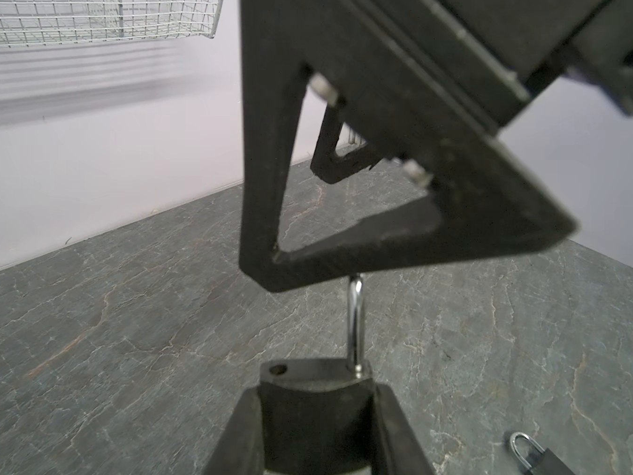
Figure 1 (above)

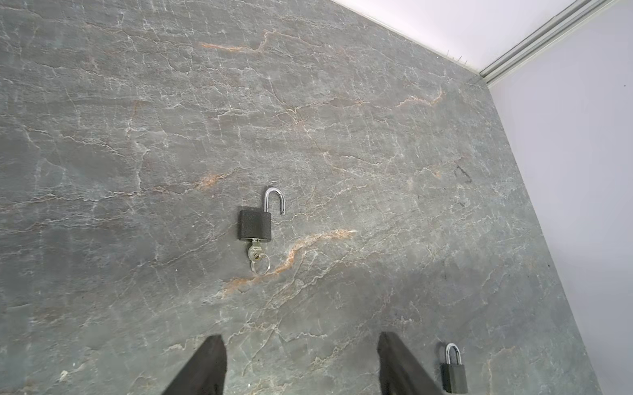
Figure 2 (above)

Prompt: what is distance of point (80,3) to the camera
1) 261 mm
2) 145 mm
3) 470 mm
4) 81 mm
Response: 1

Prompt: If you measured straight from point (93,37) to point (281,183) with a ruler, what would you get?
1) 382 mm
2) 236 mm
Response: 2

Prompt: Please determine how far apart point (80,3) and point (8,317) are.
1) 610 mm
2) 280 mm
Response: 2

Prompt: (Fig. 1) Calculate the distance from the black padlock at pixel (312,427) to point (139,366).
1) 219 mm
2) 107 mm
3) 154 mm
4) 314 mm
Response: 4

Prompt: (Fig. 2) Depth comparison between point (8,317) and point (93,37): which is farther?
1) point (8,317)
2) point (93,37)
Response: 2

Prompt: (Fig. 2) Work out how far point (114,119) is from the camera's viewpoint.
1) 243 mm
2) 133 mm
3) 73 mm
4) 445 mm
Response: 1

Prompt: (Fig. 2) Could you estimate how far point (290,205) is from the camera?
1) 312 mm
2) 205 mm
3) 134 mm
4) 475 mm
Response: 1

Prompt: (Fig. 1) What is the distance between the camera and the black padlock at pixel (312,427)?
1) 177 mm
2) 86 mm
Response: 2

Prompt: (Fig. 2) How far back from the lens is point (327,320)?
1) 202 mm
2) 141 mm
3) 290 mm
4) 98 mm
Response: 3

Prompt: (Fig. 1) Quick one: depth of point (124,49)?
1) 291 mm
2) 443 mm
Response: 2

